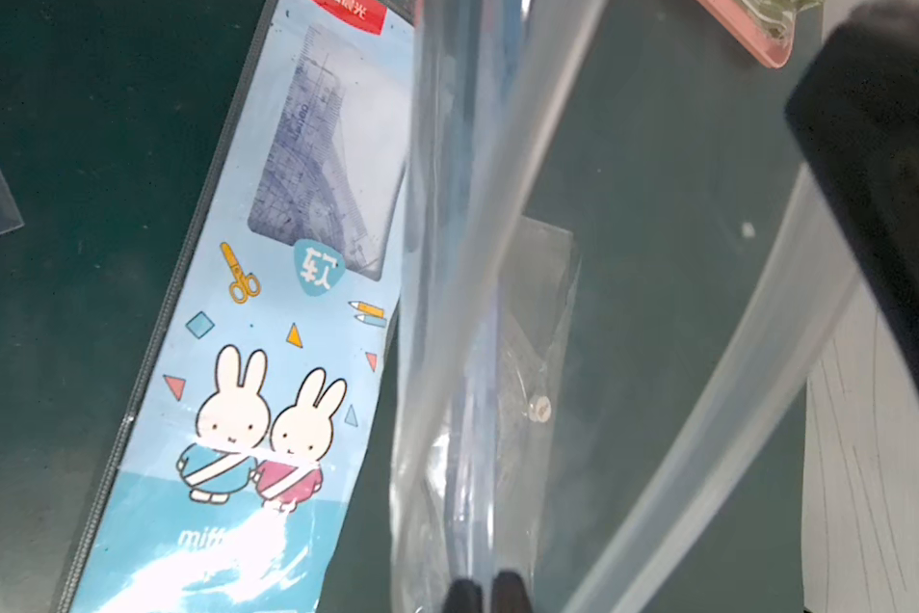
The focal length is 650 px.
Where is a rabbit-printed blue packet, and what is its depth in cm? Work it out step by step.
Pixel: (242, 439)
Edge pixels: (171, 284), (383, 358)
Apparent span = √((383 − 171)² + (358 − 284)²) = 225 px
Physical span ≈ 7.8 cm
Distance = focal length × physical span / apparent span = 650 × 7.8 / 225 = 22.5 cm
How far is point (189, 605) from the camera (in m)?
0.204
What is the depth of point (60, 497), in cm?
18.2
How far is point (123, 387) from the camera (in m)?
0.193
